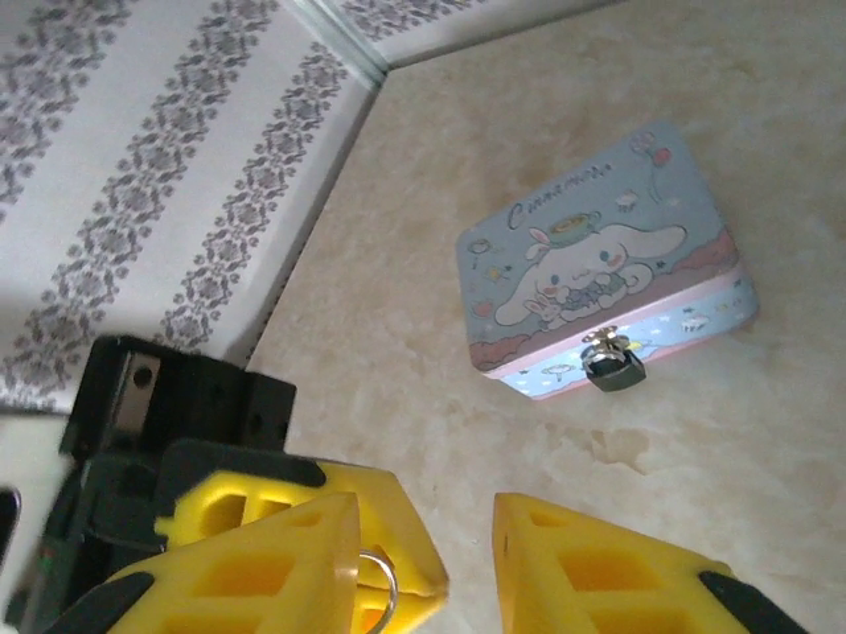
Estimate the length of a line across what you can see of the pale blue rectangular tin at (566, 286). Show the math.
Real span ≈ 17.2 cm
Edges: (467, 335), (719, 213)
Span in the image = √((719 - 467)² + (335 - 213)²) = 280 px
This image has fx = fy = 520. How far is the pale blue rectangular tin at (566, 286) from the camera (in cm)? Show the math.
Distance from the camera = focal length · real span / span in the image = 520 · 17.2 / 280 = 31.9 cm
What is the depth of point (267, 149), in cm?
74.5
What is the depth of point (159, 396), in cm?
15.1
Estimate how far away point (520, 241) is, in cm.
37.5
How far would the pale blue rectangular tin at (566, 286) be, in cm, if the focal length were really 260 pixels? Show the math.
Distance from the camera = focal length · real span / span in the image = 260 · 17.2 / 280 = 16.0 cm
